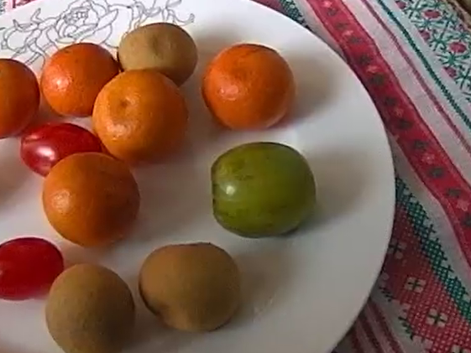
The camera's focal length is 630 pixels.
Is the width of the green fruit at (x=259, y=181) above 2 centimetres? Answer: Yes
